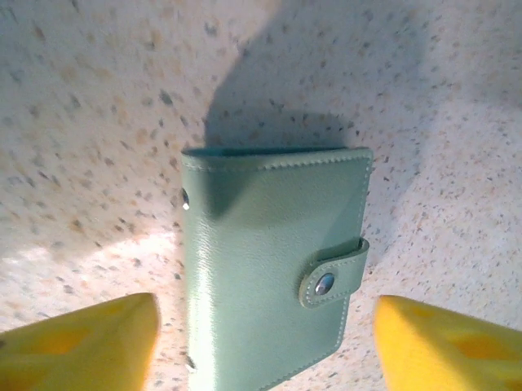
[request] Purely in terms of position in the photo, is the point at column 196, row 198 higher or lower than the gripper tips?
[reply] higher
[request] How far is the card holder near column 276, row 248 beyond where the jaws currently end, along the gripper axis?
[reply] 26 mm
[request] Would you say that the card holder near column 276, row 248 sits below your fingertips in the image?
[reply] no
